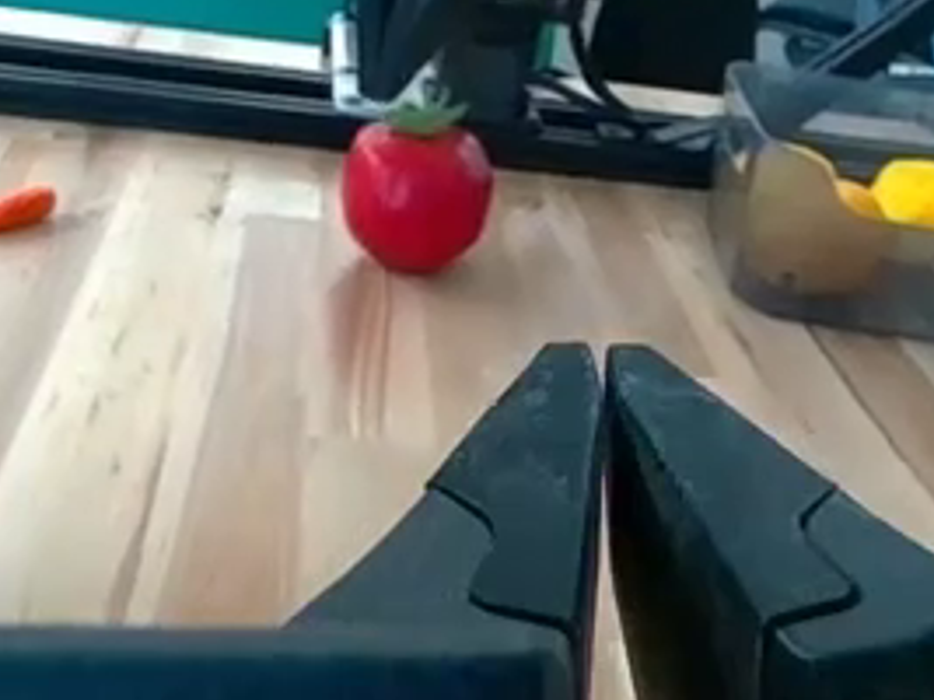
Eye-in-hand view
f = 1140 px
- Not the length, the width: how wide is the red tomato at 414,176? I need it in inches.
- 2.5 inches
